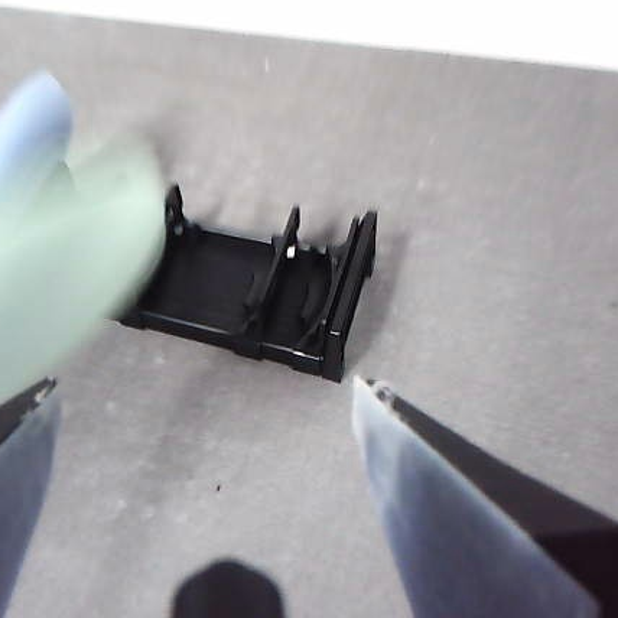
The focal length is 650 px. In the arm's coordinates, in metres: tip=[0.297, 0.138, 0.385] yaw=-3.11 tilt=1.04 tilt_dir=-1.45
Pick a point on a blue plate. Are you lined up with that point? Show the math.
Blue plate: pixel (22, 158)
Going straight down, the gripper lands: below the image
Offset right in the image ≈ -0.186 m
Offset up in the image ≈ 0.321 m
Image right, in the arm's axes = (cos(yaw), sin(yaw)) = (cos(-3.11), sin(-3.11)) = (-1.000, -0.032)
Image up, in the arm's axes = (-sin(yaw), cos(yaw)) = (0.032, -1.000)
Move = offset right · image right + offset up · image up = -0.186 · (-1.000, -0.032) + 0.321 · (0.032, -1.000) = (0.196, -0.315) m
Target = tip + move = (0.297, 0.138) + (0.196, -0.315) = (0.493, -0.177) m
Distance to move = √(0.196² + (-0.315)²) = 0.371 m
Lined up (within 0.02 m)? 0.371 ≥ 0.02, so no
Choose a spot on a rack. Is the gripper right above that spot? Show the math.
Rack: pixel (266, 288)
Going straight down, the gripper lands: below the image
Offset right in the image ≈ -0.002 m
Offset up in the image ≈ 0.245 m
Image right, in the arm's axes = (cos(yaw), sin(yaw)) = (cos(-3.11), sin(-3.11)) = (-1.000, -0.032)
Image up, in the arm's axes = (-sin(yaw), cos(yaw)) = (0.032, -1.000)
Move = offset right · image right + offset up · image up = -0.002 · (-1.000, -0.032) + 0.245 · (0.032, -1.000) = (0.010, -0.245) m
Target = tip + move = (0.297, 0.138) + (0.010, -0.245) = (0.307, -0.107) m
Distance to move = √(0.010² + (-0.245)²) = 0.245 m
Lined up (within 0.02 m)? 0.245 ≥ 0.02, so no
